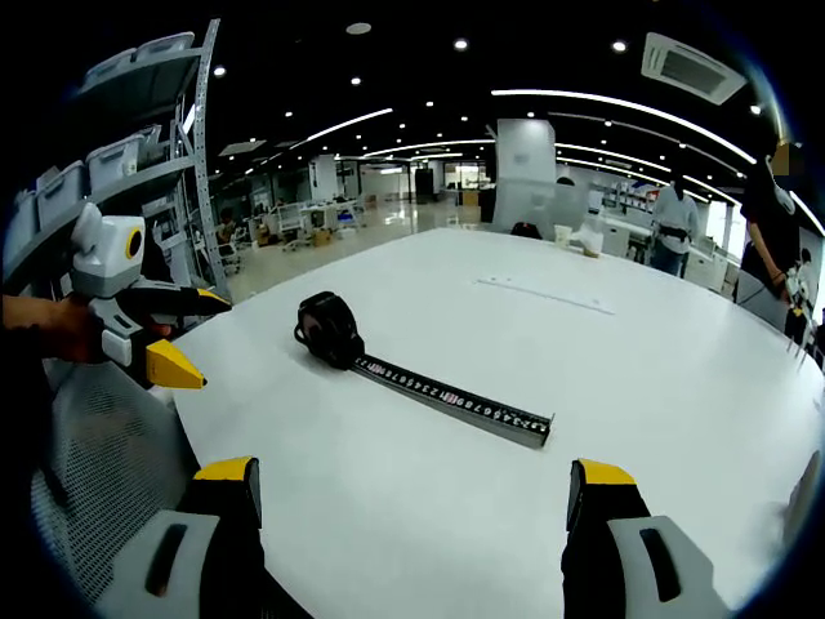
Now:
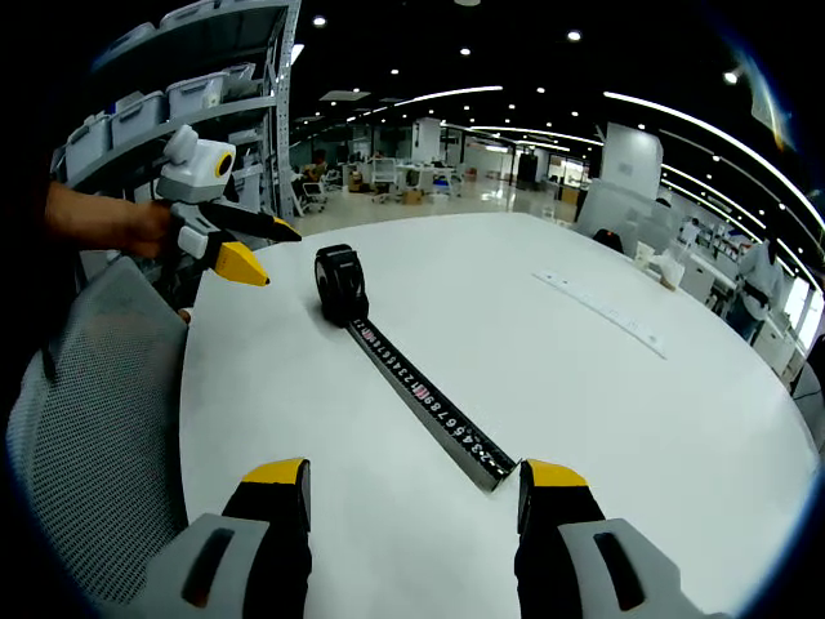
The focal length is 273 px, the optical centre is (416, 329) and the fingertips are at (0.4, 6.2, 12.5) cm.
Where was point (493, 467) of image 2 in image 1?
[535, 428]
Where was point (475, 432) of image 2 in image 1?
[509, 411]
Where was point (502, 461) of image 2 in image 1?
[540, 421]
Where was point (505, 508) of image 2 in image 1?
[558, 454]
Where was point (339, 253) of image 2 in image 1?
[326, 300]
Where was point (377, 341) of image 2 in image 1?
[387, 371]
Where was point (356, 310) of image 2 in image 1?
[355, 349]
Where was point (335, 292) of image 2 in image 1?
[334, 337]
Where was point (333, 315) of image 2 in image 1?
[338, 359]
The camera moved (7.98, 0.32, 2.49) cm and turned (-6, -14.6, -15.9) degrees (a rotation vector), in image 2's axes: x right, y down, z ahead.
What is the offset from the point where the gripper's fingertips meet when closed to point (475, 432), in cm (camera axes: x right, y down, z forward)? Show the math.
In image 1: (509, 411)
Lens distortion: small
Corrected for the turn = (509, 411) rotated by (6, 14.6, 15.9) degrees = (564, 423)
Parallax in x = 564 − 475 = 89 px
Pixels from centre = 564 − 416 = 148 px
Depth = (focal length × move right − pixels from centre × move ahead) ÷ parallax = (273 × 7.98 − 148 × 2.49) ÷ 89 = (2178.54 − 368.52) ÷ 89 = 1810.02 ÷ 89 = 20.3 cm
Right of the camera ≈ 4.6 cm
Down from the camera ≈ 8.2 cm
Offset = (right, down, depth) − fingertips = (4.6, 8.2, 20.3) − (0.4, 6.2, 12.5) = (4.2, 2.0, 7.8) cm
Between the fingers? no
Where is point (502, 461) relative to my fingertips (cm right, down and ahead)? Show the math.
In image 1: (540, 421)
Lens distortion: large, but it has little effect on this depth
Corrected for the turn = (540, 421) rotated by (6, 14.6, 15.9) degrees = (597, 445)
Parallax in x = 597 − 502 = 95 px
Pixels from centre = 597 − 416 = 181 px
Depth = (focal length × move right − pixels from centre × move ahead) ÷ parallax = (273 × 7.98 − 181 × 2.49) ÷ 95 = (2178.54 − 450.69) ÷ 95 = 1727.85 ÷ 95 = 18.2 cm
Right of the camera ≈ 6.5 cm
Down from the camera ≈ 10.0 cm
Offset = (right, down, depth) − fingertips = (6.5, 10.0, 18.2) − (0.4, 6.2, 12.5) = (6.1, 3.8, 5.7) cm
Between the fingers? no
